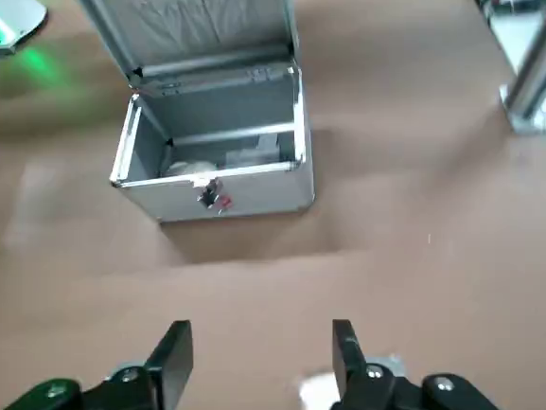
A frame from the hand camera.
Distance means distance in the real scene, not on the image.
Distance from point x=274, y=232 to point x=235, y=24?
approximately 28.2 centimetres

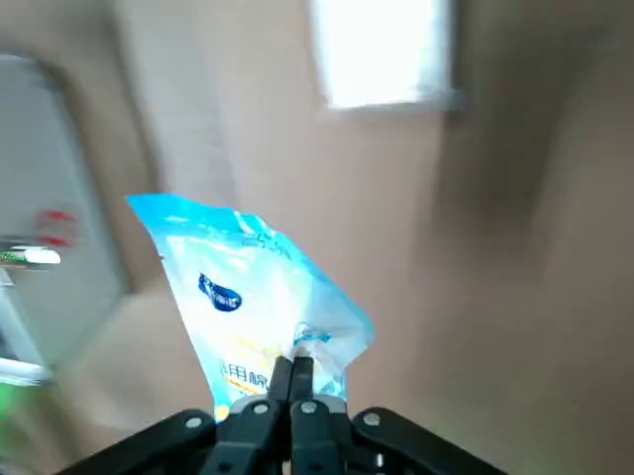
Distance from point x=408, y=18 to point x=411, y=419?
approximately 39.0 centimetres

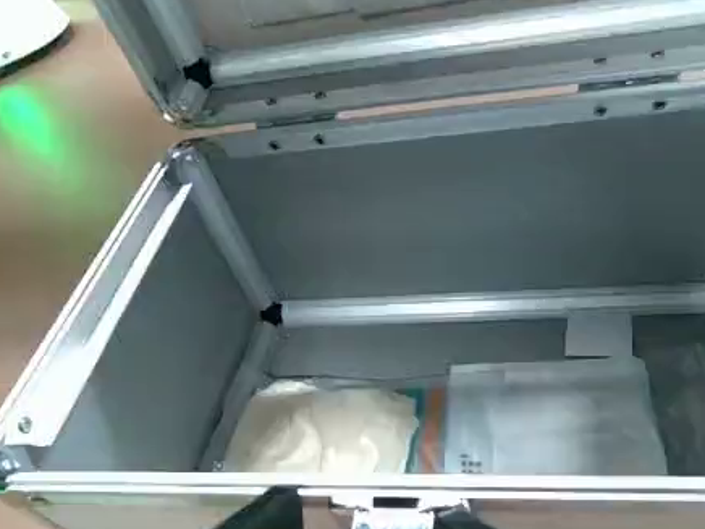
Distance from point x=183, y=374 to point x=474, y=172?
approximately 14.8 centimetres

